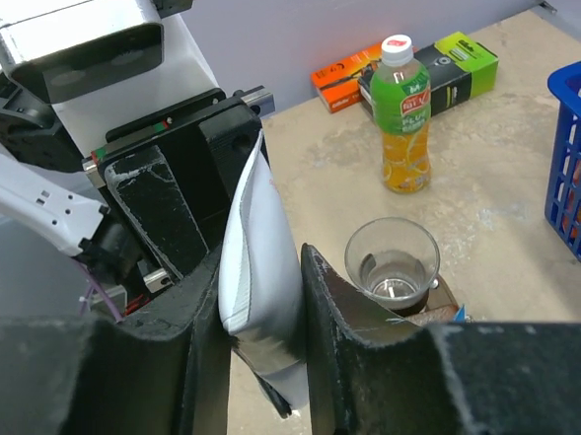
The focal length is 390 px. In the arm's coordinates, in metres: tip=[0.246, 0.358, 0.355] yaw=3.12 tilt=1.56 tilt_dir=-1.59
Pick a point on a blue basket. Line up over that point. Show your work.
Blue basket: at (564, 82)
Where the gripper would land: (367, 416)
Offset right in the image ≈ 0.216 m
Offset up in the image ≈ 0.202 m
Image right, in the arm's axes = (cos(yaw), sin(yaw)) = (cos(3.12), sin(3.12)) = (-1.000, 0.022)
Image up, in the arm's axes = (-sin(yaw), cos(yaw)) = (-0.022, -1.000)
Move = offset right × image right + offset up × image up = 0.216 × (-1.000, 0.022) + 0.202 × (-0.022, -1.000) = (-0.220, -0.197) m
Target = tip + move = (0.246, 0.358) + (-0.220, -0.197) = (0.026, 0.161) m
Length of the move = √((-0.220)² + (-0.197)²) = 0.295 m
Lined up already (within 0.02 m)? 0.295 ≥ 0.02, so no
